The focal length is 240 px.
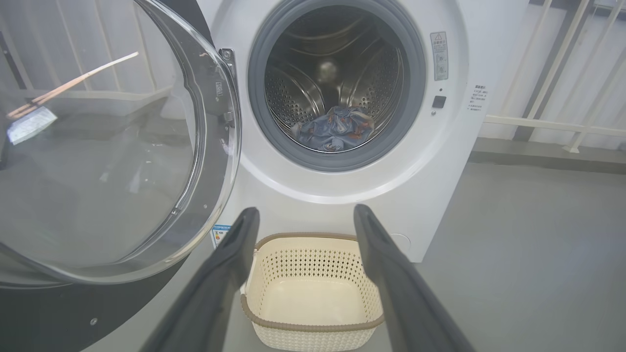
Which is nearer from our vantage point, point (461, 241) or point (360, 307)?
point (360, 307)

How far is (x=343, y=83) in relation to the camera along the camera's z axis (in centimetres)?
74.3

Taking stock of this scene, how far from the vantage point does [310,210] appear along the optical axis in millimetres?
557

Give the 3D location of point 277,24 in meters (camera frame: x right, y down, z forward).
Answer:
(-0.060, -0.236, 0.378)

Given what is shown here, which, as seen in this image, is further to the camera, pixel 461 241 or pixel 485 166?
pixel 485 166

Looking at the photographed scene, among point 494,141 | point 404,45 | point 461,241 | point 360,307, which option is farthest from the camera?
point 494,141

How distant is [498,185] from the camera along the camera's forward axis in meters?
1.13

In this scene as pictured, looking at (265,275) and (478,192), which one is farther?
(478,192)

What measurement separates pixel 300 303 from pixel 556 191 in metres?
1.32

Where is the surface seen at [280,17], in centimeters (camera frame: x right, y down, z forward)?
(-5.3, -24.7, 37.6)

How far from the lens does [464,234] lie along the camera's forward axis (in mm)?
800

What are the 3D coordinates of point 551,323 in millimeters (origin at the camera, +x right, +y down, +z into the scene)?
(565, 364, 531)

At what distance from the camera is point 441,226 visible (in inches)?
32.53

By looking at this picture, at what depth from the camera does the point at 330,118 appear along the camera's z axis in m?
0.62

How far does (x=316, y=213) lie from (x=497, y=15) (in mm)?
491

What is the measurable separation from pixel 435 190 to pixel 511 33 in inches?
12.41

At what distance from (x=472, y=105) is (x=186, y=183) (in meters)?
0.50

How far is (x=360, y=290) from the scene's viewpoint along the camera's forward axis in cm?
58.6

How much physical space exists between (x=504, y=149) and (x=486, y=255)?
912 millimetres

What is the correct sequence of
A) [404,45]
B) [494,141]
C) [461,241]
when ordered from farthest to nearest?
[494,141] > [461,241] > [404,45]

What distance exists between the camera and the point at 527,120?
130.7cm

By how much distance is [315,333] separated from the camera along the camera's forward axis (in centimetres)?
37.9

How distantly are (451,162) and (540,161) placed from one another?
4.152ft
